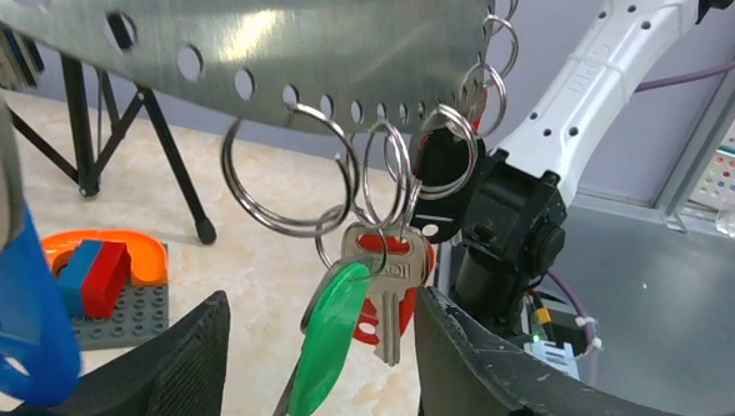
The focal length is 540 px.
3D distance between point [714, 103] and point [536, 169] (mm)	395
point [551, 319] depth value (mm)	540
dist point [178, 250] to point [551, 319] (mm)	379
sensor-to-point [681, 371] distance (mm)	504
d(point [515, 156], point [681, 371]) (mm)	257
farther from lens, point [714, 103] or point [515, 156]	point [714, 103]
depth reading for point [235, 260] (mm)	538
